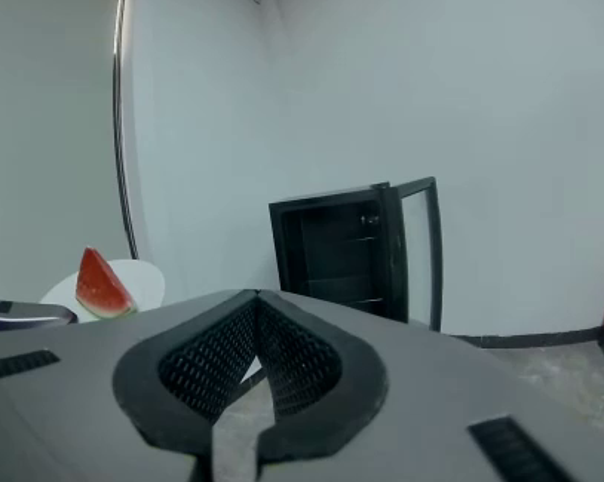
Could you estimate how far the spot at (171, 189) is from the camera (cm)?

79.3

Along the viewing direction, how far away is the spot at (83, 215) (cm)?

67.4

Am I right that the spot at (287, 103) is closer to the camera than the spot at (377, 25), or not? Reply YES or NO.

NO.

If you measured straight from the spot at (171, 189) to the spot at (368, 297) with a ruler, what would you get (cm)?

94.7

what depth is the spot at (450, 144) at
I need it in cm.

99.4

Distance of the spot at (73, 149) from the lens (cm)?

58.5

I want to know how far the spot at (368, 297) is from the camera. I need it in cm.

99.4

